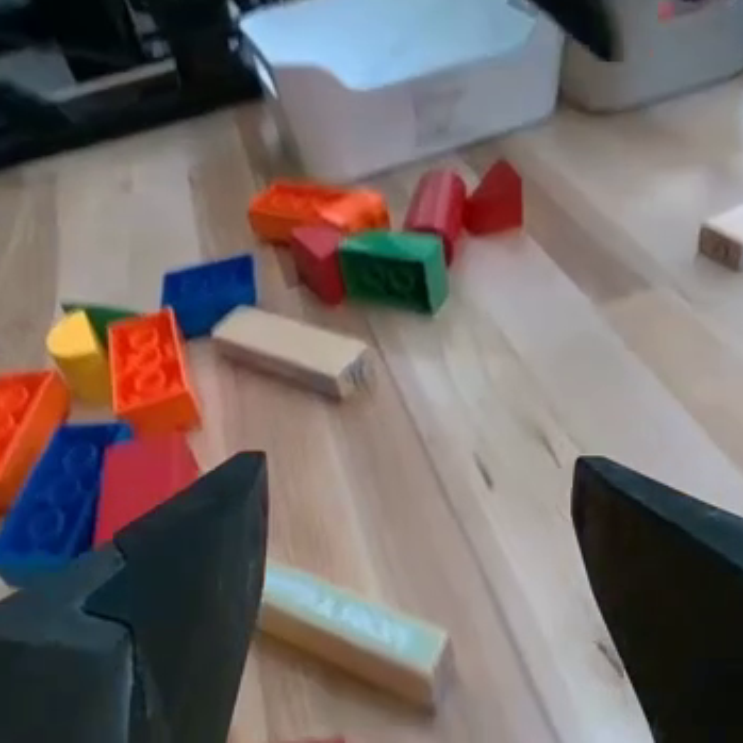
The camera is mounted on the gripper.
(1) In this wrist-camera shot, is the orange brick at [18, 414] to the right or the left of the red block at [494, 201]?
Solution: Left.
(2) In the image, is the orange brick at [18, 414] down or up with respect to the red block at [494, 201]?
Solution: Down.
